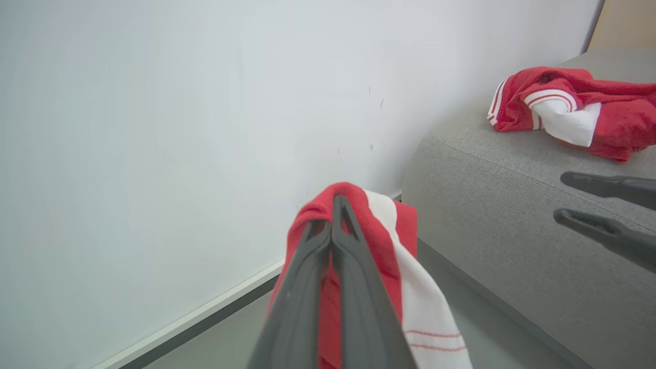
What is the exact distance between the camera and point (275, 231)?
52.5cm

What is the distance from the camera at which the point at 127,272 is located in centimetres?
39.0

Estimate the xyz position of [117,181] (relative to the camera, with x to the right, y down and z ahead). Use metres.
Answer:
(-0.295, -0.019, 0.329)

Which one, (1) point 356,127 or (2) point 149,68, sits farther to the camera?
(1) point 356,127

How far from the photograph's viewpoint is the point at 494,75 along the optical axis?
72.9cm

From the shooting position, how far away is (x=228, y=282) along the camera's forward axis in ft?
1.69

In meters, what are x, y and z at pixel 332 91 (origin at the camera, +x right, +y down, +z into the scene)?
(0.002, -0.190, 0.454)

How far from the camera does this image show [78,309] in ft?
1.21

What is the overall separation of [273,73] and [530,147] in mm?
407

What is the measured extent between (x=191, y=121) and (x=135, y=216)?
16.9 centimetres

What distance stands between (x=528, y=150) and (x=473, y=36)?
0.41 meters

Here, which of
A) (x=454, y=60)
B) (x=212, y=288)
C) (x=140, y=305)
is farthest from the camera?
(x=454, y=60)

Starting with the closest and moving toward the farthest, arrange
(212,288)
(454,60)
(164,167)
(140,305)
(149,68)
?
(149,68), (164,167), (140,305), (212,288), (454,60)

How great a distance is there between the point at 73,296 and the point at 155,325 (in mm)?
152

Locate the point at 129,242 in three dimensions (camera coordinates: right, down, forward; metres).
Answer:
(-0.315, 0.074, 0.372)

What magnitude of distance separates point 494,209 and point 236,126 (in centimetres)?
42.1

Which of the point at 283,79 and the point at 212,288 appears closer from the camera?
the point at 283,79

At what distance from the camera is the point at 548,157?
0.34 metres

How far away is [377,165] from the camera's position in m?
0.61

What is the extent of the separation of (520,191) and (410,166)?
0.20 meters

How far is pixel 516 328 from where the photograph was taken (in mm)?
475

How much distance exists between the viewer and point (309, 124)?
457mm

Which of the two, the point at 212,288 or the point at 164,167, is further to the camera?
the point at 212,288
